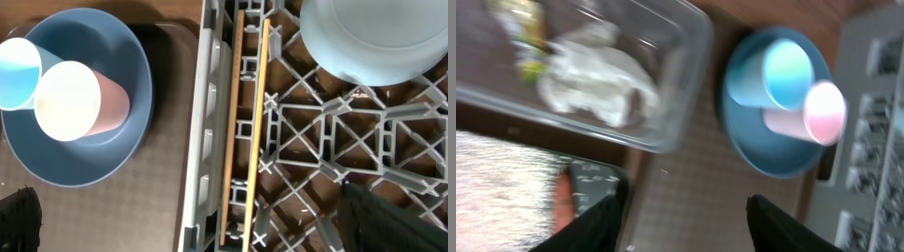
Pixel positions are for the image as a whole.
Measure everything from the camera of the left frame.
Across and up/down, how far is the pale blue bowl at (390, 3) from where the TCP is pointing, in cm? Answer in JSON. Positive means right and up.
=> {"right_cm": 14.6, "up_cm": 4.6}
Would the gripper still be short of the pale blue bowl at (390, 3) after advancing 6.9 centimeters in the direction it points? Answer in JSON.
=> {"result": true}
